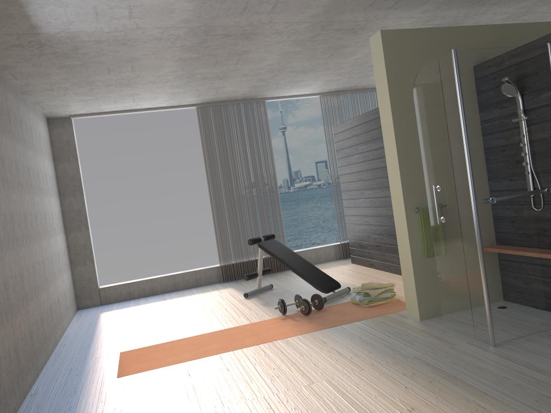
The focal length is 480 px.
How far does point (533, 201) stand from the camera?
3.42 metres

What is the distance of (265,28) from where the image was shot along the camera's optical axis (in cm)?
432

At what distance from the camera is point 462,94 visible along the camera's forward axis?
326cm

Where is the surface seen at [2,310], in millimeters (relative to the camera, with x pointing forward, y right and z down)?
(3412, -1952, 741)

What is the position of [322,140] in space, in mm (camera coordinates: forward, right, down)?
(36571, 3608, -5052)

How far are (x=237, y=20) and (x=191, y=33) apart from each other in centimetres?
45

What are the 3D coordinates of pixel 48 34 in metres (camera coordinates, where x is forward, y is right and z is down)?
(3.74, -1.78, -1.35)

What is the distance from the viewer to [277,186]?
25.0 feet

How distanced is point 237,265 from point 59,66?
396cm

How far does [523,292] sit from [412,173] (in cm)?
129

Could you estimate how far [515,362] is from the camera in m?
3.02

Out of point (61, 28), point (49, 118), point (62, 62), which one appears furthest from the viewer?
point (49, 118)

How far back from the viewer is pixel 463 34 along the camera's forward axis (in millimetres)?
4268

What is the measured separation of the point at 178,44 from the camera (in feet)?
14.5

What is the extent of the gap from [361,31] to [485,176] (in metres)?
2.27

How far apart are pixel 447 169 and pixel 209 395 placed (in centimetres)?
231

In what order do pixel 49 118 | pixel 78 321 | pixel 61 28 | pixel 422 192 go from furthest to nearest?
pixel 49 118, pixel 78 321, pixel 422 192, pixel 61 28

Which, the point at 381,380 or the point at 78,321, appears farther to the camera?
the point at 78,321

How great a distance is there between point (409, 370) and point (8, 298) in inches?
116

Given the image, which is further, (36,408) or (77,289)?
(77,289)

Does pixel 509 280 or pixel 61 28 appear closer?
pixel 509 280

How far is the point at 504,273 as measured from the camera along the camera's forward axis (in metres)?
3.35

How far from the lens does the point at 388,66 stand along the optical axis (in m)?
4.06
